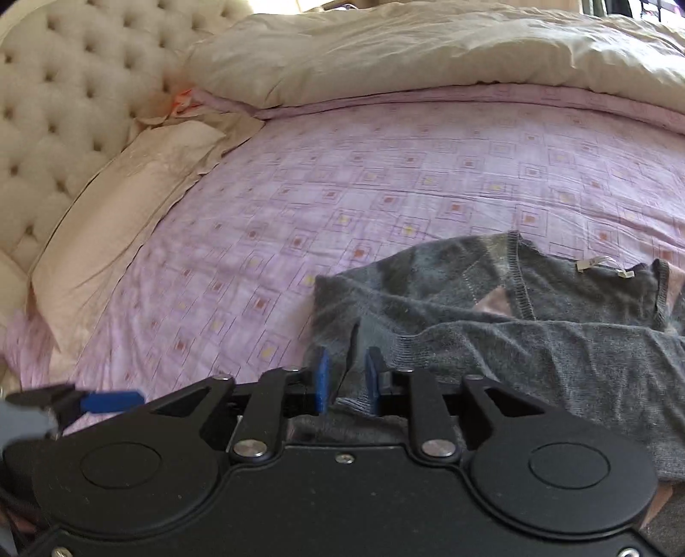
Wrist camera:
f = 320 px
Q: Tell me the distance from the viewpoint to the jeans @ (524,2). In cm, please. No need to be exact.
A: not found
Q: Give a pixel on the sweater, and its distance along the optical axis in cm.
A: (534,342), 20 cm
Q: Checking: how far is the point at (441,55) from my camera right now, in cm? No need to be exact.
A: 43 cm
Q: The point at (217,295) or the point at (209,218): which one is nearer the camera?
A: the point at (217,295)
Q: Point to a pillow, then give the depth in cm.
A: (128,205), 54 cm
